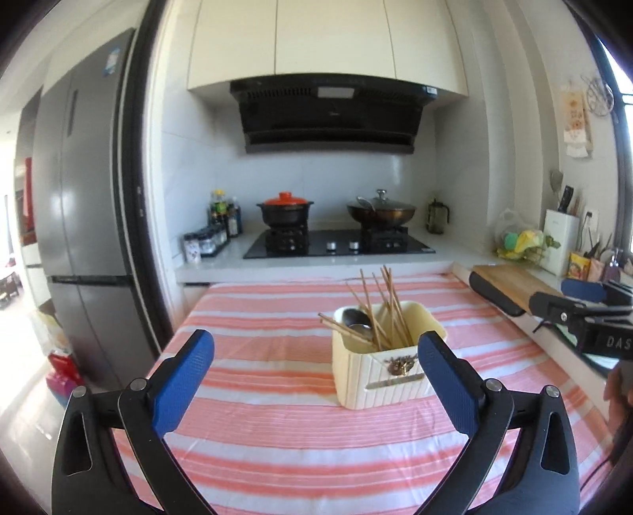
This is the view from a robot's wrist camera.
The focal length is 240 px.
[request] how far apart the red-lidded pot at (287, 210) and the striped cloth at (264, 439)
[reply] 33.1 inches
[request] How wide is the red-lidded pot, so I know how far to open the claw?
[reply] 7.9 inches
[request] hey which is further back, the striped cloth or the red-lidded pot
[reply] the red-lidded pot
